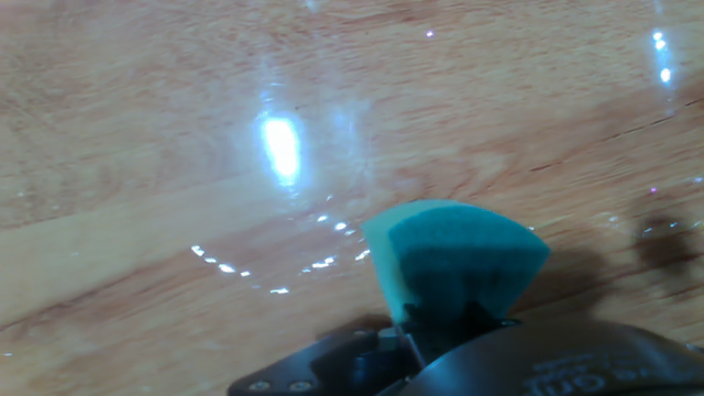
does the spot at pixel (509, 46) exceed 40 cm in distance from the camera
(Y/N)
N

